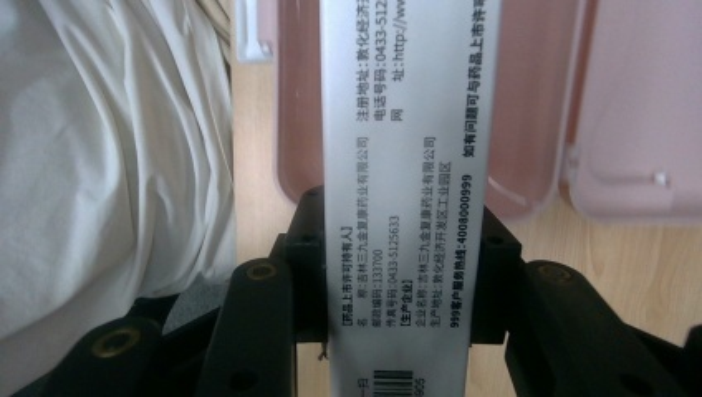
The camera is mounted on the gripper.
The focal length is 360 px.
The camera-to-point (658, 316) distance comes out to 351 mm.
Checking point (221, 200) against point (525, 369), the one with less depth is point (525, 369).
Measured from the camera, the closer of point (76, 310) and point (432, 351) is point (432, 351).
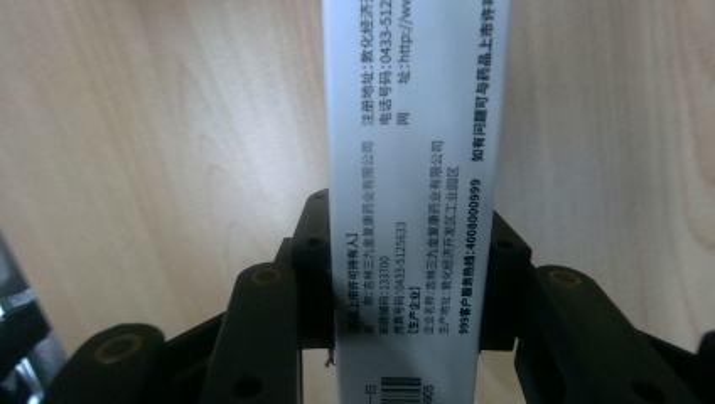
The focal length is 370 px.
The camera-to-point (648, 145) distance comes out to 163 mm.
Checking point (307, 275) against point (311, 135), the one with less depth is point (307, 275).
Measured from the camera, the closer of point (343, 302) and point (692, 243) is point (343, 302).
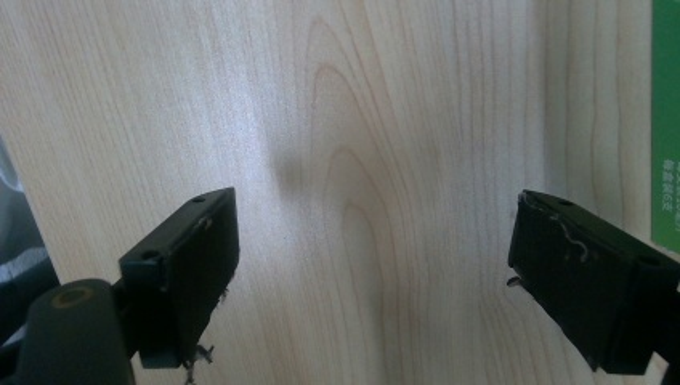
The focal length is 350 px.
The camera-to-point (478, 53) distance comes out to 120 mm.
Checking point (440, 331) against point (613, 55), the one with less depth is point (613, 55).
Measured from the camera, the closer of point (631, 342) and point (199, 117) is point (631, 342).
